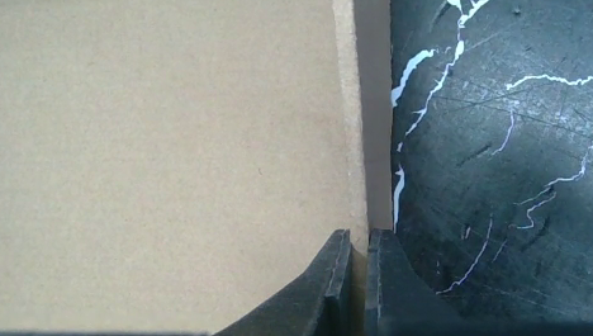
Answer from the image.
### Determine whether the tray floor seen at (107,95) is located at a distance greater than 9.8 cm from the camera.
Yes.

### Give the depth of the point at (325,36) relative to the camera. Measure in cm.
Roughly 19.1 cm from the viewpoint.

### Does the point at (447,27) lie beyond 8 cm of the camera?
Yes.

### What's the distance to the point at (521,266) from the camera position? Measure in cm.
Estimated at 16.9 cm.

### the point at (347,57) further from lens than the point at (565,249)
No.

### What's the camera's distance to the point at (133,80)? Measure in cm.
Around 22.0 cm.

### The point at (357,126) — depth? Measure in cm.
About 13.2 cm from the camera.

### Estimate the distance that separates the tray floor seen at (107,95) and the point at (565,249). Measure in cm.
My estimate is 17.6 cm.

